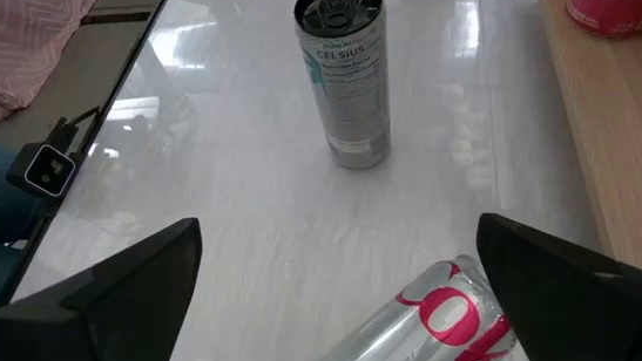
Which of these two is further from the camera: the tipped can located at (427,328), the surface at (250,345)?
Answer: the surface at (250,345)
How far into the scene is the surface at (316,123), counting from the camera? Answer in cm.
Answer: 38.4cm
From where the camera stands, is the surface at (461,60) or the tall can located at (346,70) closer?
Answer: the tall can located at (346,70)
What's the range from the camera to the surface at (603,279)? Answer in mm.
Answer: 75mm
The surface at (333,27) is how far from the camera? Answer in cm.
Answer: 22.6cm
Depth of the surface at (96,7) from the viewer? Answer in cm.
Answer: 221.3cm
